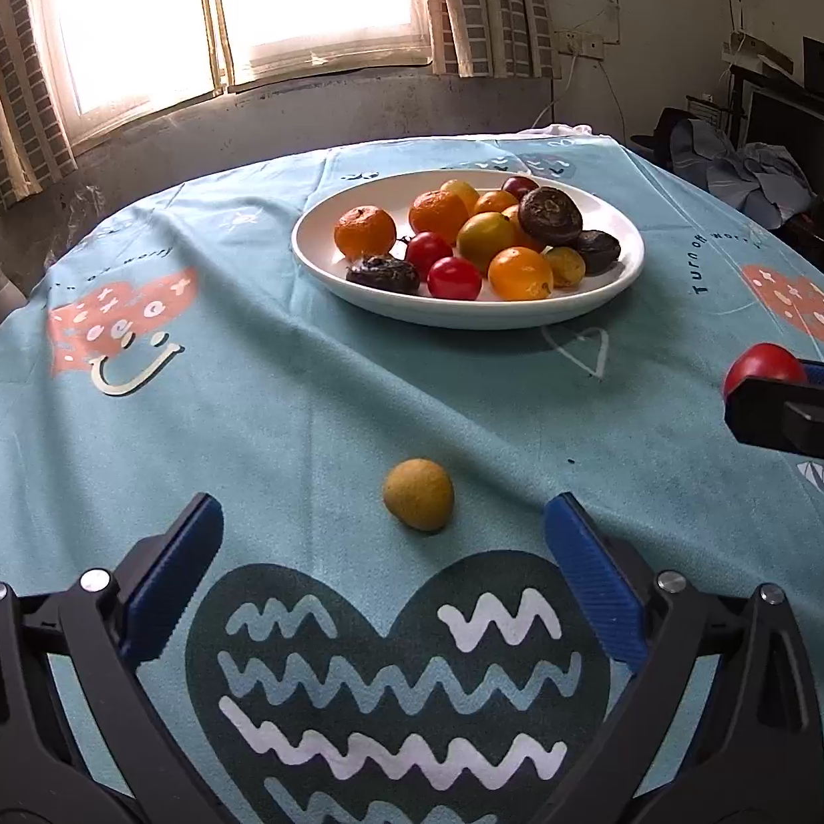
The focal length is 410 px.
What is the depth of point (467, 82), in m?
0.898
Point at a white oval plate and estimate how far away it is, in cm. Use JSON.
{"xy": [617, 284], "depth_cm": 19.2}
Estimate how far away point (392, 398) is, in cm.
18.0
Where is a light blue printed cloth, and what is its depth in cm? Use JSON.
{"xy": [263, 397], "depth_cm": 20.5}
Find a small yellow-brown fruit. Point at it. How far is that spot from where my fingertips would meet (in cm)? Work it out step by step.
Where the fingertips would meet: pixel (382, 486), depth ≈ 13.1 cm
Small yellow-brown fruit: pixel (418, 494), depth ≈ 14.3 cm
Forward = object depth - fingertip depth = 14.3 - 13.1 = 1.2 cm
Right of the fingertips ≈ 1.3 cm
Down from the fingertips ≈ 0.6 cm
Distance = √(forward² + right² + down²) = √(1.2² + 1.3² + 0.6²) = 1.9 cm
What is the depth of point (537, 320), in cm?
19.8
